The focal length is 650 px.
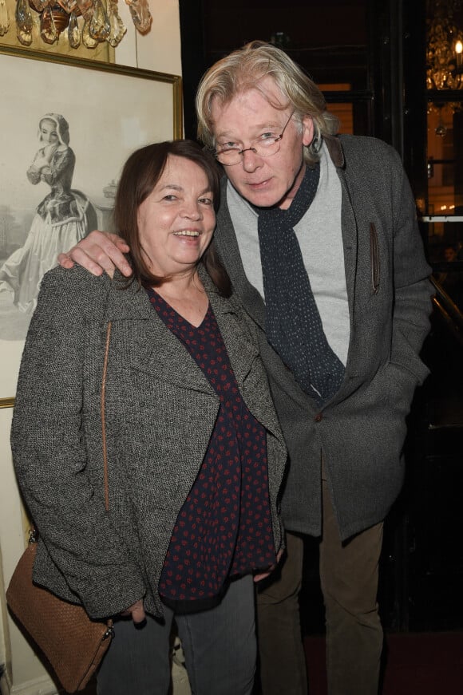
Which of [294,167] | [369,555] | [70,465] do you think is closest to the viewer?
[70,465]

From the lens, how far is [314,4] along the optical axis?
7.93ft

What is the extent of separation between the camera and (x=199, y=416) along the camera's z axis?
4.90 feet

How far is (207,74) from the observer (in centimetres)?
170

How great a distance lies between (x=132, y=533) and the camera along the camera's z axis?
1489 mm

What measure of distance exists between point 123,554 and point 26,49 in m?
1.37

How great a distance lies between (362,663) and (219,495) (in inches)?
36.3

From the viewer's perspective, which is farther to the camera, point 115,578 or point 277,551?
point 277,551

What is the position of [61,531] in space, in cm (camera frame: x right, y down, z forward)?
(-37, 40, 141)

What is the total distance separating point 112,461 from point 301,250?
2.48 ft

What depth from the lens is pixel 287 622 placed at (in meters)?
2.06

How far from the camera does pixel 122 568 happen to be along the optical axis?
1455mm

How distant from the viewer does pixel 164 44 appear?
6.83ft

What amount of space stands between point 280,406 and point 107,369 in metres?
0.60

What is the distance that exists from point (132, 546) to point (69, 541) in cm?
15

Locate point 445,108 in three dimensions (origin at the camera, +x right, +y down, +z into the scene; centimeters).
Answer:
(82, -92, 249)

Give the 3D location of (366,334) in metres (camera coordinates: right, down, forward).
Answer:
(0.36, -0.03, 1.75)

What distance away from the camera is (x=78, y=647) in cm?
150

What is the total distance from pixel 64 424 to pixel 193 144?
2.49 ft

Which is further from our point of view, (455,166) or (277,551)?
(455,166)

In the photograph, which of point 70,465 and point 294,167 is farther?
point 294,167

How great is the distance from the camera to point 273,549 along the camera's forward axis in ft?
5.44

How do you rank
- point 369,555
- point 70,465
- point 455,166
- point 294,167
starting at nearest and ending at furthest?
point 70,465 → point 294,167 → point 369,555 → point 455,166
